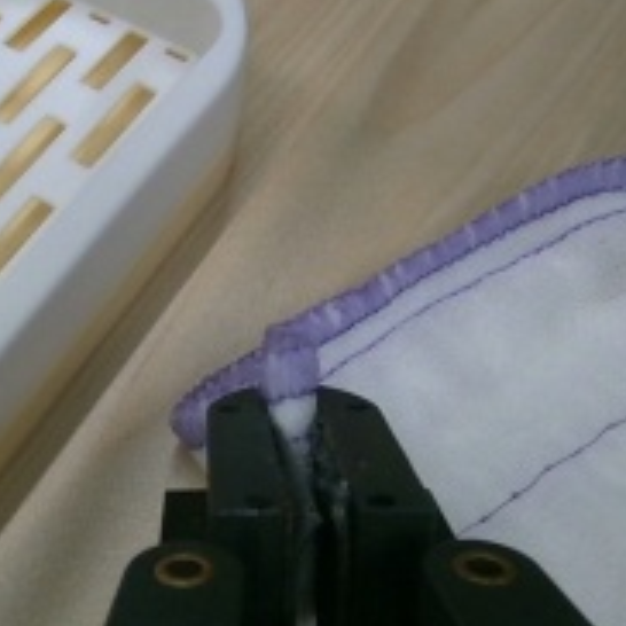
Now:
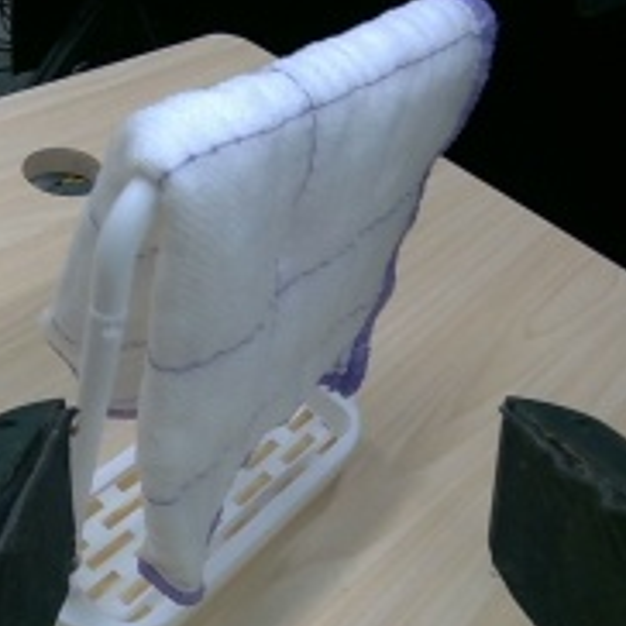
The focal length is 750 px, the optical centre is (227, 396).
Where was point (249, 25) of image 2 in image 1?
out of view
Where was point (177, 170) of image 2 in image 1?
out of view
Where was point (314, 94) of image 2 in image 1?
out of view
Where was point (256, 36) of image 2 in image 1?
out of view
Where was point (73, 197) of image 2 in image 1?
out of view
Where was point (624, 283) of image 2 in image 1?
out of view
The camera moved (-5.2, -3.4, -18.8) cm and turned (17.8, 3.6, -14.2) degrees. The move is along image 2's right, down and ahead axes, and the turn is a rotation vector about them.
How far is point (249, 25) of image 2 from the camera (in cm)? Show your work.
Match in image 1: out of view, so can't triangulate
Depth ≈ 124.3 cm
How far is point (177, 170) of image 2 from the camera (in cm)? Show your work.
Match in image 1: out of view, so can't triangulate
Depth ≈ 12.7 cm
